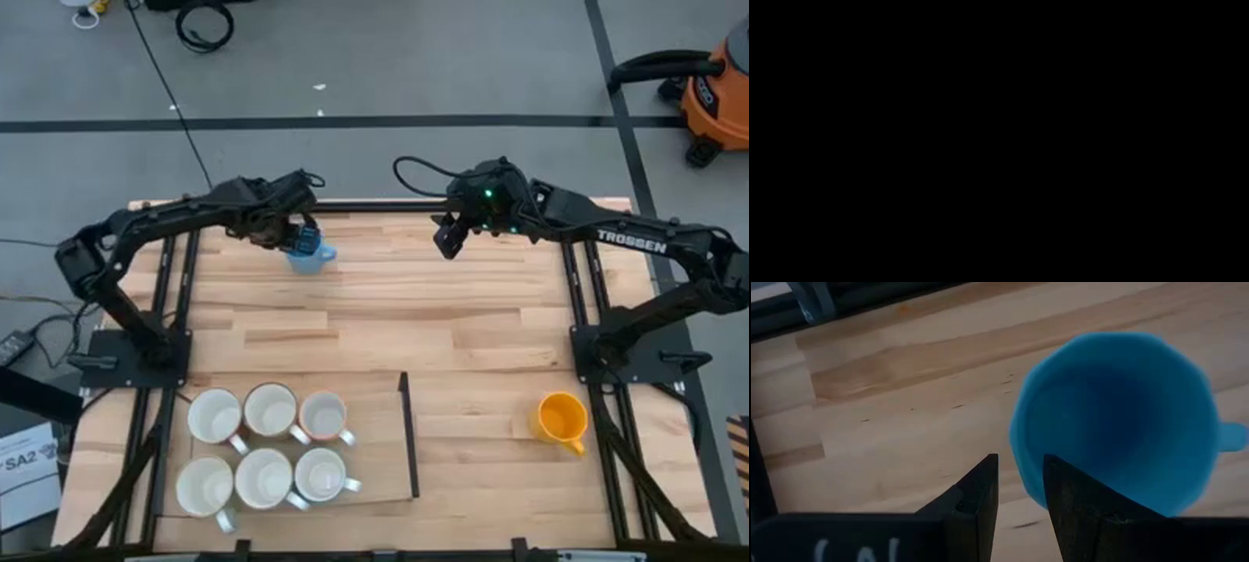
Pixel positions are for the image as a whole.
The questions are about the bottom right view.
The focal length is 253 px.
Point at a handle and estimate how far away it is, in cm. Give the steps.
Position in the image: (1233, 434)
Opposite edges: (1233, 422), (1233, 451)
Size in the image = 451 - 422 = 29 px
Physical size ≈ 1.4 cm
Depth = focal length * physical size / size in the image = 253 * 1.4 / 29 = 12.2 cm
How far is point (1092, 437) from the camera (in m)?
0.18
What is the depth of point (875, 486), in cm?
21.3
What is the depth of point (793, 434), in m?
0.21
